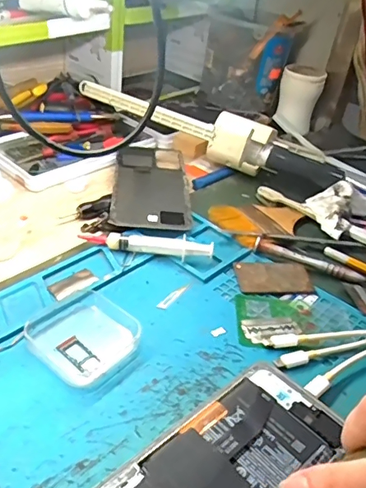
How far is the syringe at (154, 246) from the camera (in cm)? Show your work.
Opposite edges: (77, 236), (213, 253)
True size ≈ 11.5 cm
Size in pixels = √((213 − 77)² + (253 − 236)²) = 137 px
Focal length ≈ 480 px
Distance from the camera = focal length × true size / size in pixels = 480 × 11.5 / 137 = 40.3 cm
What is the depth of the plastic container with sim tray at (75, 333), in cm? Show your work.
Opposite edges: (52, 305), (117, 370)
True size ≈ 6.2 cm
Size in pixels = √((117 − 52)² + (370 − 305)²) = 92 px
Distance from the camera = focal length × true size / size in pixels = 480 × 6.2 / 92 = 32.3 cm
